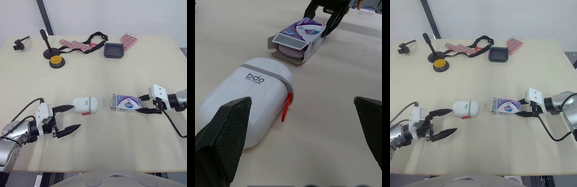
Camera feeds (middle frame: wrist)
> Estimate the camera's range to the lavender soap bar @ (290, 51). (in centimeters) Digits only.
24.1
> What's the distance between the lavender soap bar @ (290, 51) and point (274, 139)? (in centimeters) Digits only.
14.7
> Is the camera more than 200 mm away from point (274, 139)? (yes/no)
No.
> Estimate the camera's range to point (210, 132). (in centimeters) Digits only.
6.1
